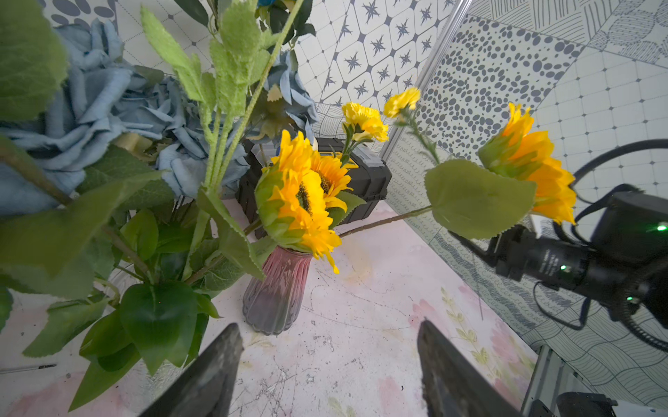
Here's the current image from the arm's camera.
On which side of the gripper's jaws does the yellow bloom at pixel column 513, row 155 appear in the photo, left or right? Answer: right
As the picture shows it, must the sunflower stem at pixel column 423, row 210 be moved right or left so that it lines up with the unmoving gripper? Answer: left
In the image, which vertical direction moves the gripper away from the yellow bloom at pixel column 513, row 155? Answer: down
